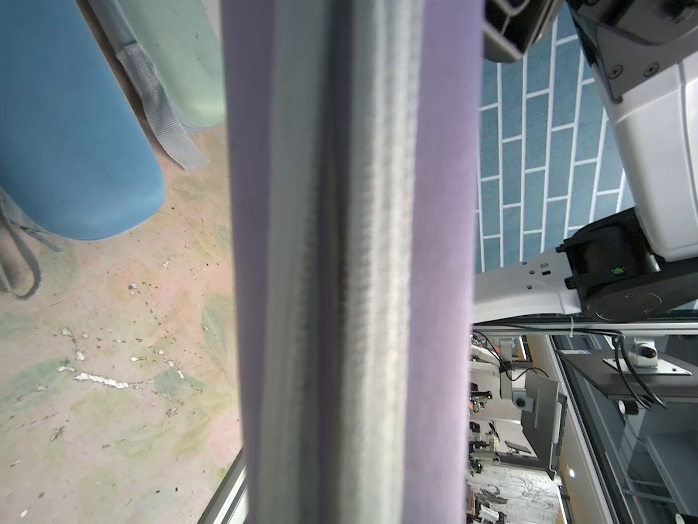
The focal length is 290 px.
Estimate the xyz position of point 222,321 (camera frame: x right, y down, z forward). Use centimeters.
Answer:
(-12.3, 5.4, 28.1)

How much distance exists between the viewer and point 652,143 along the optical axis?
0.196 meters

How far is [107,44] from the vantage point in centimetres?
20.1

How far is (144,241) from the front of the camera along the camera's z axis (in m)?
0.222

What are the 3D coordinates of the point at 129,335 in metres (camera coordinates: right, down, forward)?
(-0.156, 0.049, 0.205)

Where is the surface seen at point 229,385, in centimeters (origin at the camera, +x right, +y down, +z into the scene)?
(-11.7, 11.4, 28.2)

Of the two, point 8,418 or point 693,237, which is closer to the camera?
point 8,418

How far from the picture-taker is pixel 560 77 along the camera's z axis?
517mm

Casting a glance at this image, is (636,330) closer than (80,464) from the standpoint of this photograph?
No

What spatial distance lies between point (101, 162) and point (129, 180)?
1.4 centimetres

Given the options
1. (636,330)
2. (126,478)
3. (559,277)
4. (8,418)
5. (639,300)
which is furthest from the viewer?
(636,330)

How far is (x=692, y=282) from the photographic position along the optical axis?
0.265 m

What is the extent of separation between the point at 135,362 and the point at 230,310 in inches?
3.74

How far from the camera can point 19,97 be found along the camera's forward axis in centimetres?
13.8

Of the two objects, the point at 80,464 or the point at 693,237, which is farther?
the point at 693,237

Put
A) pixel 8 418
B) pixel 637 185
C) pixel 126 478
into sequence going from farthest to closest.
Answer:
pixel 637 185
pixel 126 478
pixel 8 418

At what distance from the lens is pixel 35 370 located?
0.159 meters

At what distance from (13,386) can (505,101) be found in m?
0.699

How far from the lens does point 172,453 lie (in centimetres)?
22.3

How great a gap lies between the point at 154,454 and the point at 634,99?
1.258 feet

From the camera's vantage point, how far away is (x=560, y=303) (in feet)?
1.104

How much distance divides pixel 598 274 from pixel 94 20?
47.3cm

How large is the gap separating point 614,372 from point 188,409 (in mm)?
821
